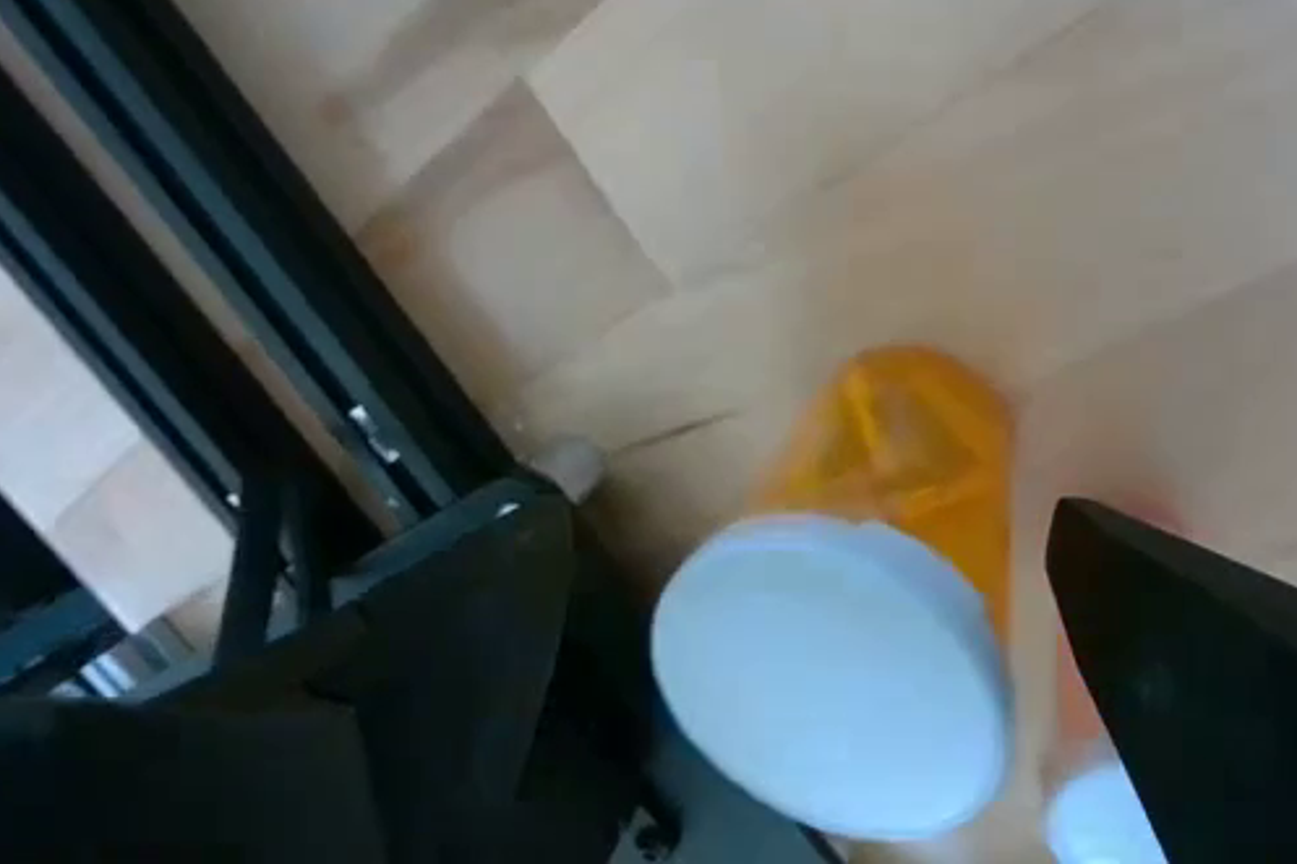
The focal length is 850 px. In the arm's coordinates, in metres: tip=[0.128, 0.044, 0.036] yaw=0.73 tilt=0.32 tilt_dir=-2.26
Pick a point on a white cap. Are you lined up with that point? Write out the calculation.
White cap: at (831, 677)
Spot straight below the gripper: (808, 548)
Error right in the picture: about 0.005 m
Error up in the picture: about -0.009 m
Picture right, in the arm's axes = (cos(yaw), sin(yaw)) = (cos(0.73), sin(0.73)) = (0.745, 0.667)
Picture up, in the arm's axes = (-sin(yaw), cos(yaw)) = (-0.667, 0.745)
Move = error right * picture right + error up * picture up = 0.005 * (0.745, 0.667) + (-0.009) * (-0.667, 0.745) = (0.010, -0.003) m
Target = tip + move = (0.128, 0.044) + (0.010, -0.003) = (0.138, 0.041) m
Distance to move = sqrt(0.010^2 + (-0.003)^2) = 0.010 m
Lined up (within 0.02 m)? 0.010 < 0.02, so yes
